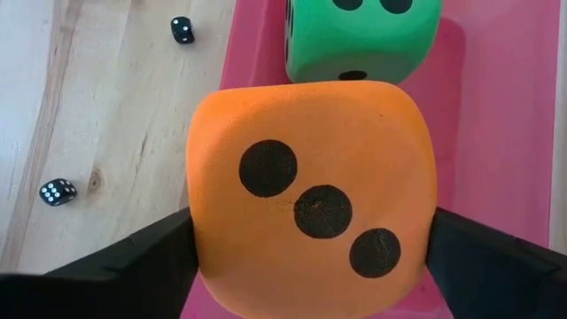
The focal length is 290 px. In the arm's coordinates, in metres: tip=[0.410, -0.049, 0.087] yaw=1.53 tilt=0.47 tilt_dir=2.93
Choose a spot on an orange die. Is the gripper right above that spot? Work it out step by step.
Orange die: at (310, 195)
Going straight down, the gripper lands at: (312, 212)
Gap right in the image ≈ -0.005 m
Gap up in the image ≈ 0.007 m
Image right, in the arm's axes = (cos(yaw), sin(yaw)) = (cos(1.53), sin(1.53)) = (0.041, 0.999)
Image up, in the arm's axes = (-sin(yaw), cos(yaw)) = (-0.999, 0.041)
Move = gap right * image right + gap up * image up = -0.005 * (0.041, 0.999) + 0.007 * (-0.999, 0.041) = (-0.007, -0.005) m
New position = tip + move = (0.410, -0.049) + (-0.007, -0.005) = (0.403, -0.054) m
Distance to move = sqrt((-0.007)^2 + (-0.005)^2) = 0.009 m
Lined up (within 0.02 m)? 0.009 < 0.02, so yes
